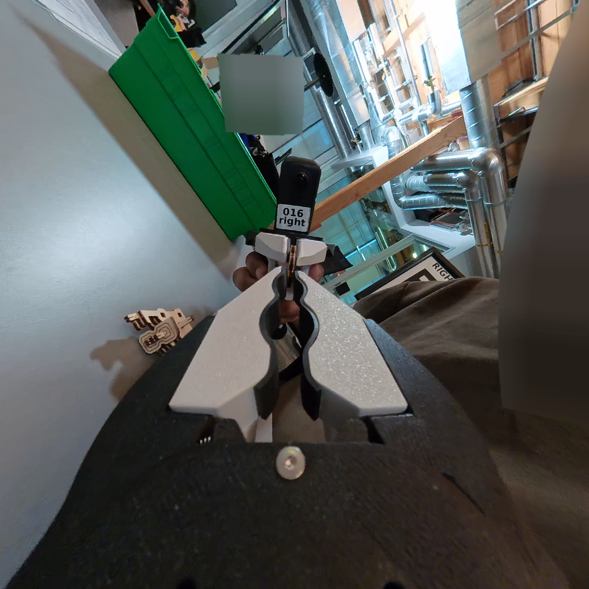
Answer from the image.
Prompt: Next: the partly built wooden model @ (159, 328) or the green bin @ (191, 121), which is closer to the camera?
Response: The partly built wooden model is in front.

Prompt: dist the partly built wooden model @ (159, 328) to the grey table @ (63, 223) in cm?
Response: 8.1 cm or so.

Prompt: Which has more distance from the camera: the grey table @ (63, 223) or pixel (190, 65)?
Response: Pixel (190, 65) lies farther out.

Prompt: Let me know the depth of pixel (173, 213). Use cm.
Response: It's about 28.2 cm away.

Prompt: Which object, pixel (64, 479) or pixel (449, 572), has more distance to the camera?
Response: Pixel (64, 479) is the more distant one.

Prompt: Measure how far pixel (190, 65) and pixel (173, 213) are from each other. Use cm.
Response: Roughly 20.8 cm in a straight line.

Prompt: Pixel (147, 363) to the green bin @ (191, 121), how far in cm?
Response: About 35.8 cm.

